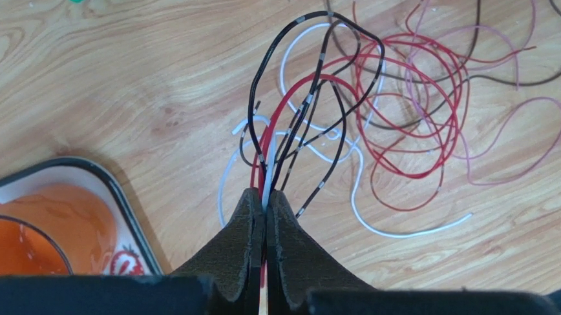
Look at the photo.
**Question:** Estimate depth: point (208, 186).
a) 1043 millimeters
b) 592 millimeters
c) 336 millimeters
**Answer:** c

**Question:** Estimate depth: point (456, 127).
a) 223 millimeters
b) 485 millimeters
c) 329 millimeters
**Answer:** c

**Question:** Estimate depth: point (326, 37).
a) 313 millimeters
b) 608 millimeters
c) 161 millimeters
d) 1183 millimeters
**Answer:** a

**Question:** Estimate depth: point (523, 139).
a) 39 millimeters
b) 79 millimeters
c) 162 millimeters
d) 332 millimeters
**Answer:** d

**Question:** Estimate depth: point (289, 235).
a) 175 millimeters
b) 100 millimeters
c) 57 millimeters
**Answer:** b

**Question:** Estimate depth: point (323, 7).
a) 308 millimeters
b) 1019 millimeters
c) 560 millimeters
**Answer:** a

